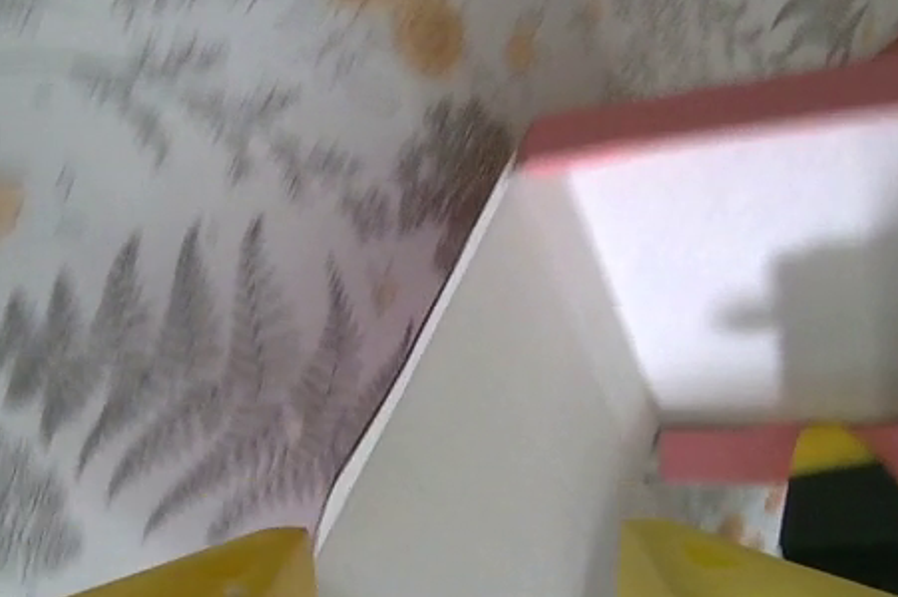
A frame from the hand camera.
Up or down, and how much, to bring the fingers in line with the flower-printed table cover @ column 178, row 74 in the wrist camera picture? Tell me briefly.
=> The flower-printed table cover @ column 178, row 74 is 1.1 in up.
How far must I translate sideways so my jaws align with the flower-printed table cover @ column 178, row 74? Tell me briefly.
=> Around 3.1 in to the left.
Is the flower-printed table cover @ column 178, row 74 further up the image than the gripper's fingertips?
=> Yes.
